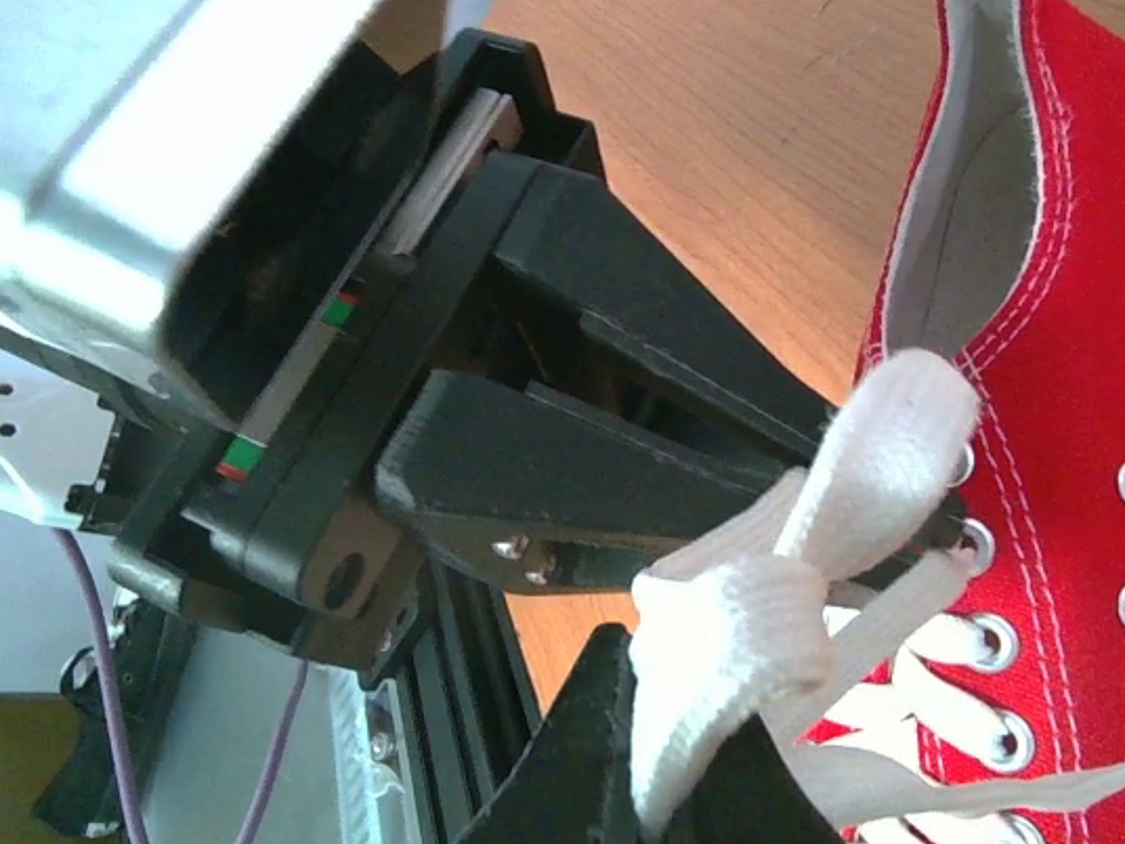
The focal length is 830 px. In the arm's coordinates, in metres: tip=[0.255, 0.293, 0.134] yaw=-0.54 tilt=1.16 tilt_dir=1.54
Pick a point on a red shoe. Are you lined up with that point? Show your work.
Red shoe: at (1067, 244)
Going straight down, the gripper lands at: (978, 708)
Gap right in the image: about 0.035 m
Gap up in the image: about 0.074 m
Image right, in the arm's axes = (cos(yaw), sin(yaw)) = (cos(-0.54), sin(-0.54)) = (0.858, -0.514)
Image up, in the arm's axes = (-sin(yaw), cos(yaw)) = (0.514, 0.858)
Move = gap right * image right + gap up * image up = 0.035 * (0.858, -0.514) + 0.074 * (0.514, 0.858) = (0.068, 0.046) m
Goal = tip + move = (0.255, 0.293) + (0.068, 0.046) = (0.323, 0.339) m
Length of the move = sqrt(0.068^2 + 0.046^2) = 0.082 m
Lined up (within 0.02 m)? 0.082 >= 0.02, so no
